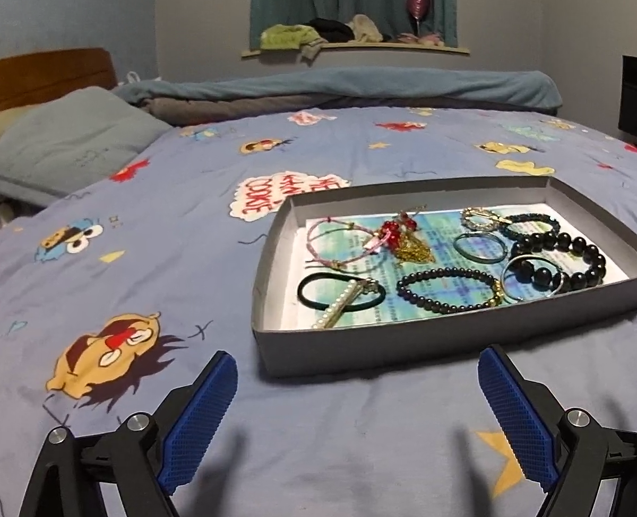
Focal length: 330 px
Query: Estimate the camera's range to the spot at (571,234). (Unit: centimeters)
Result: Looking through the camera, the spot at (571,234) is about 24.3 cm away.
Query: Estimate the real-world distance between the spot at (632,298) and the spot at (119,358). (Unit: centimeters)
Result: A string stretched from the spot at (632,298) to the spot at (119,358) would measure 34.3 cm.
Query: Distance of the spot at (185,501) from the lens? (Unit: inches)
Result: In camera coordinates, the spot at (185,501) has a depth of 4.0 in.
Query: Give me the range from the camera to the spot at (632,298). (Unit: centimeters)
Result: The camera sees the spot at (632,298) at a depth of 14.2 cm.
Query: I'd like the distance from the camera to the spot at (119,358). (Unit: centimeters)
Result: Seen from the camera, the spot at (119,358) lies at a depth of 17.6 cm.
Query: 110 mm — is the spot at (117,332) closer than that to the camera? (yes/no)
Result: no
